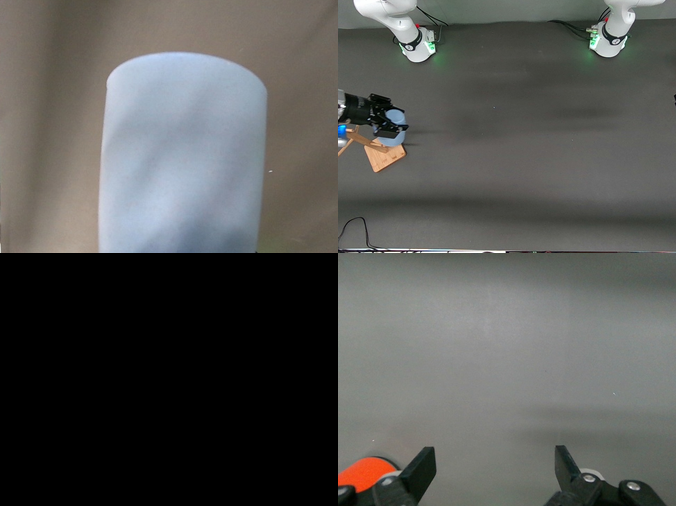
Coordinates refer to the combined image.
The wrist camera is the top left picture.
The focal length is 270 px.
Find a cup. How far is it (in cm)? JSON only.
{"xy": [184, 190], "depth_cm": 9.1}
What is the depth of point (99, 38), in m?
0.492
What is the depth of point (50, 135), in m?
0.669
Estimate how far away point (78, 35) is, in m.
0.495
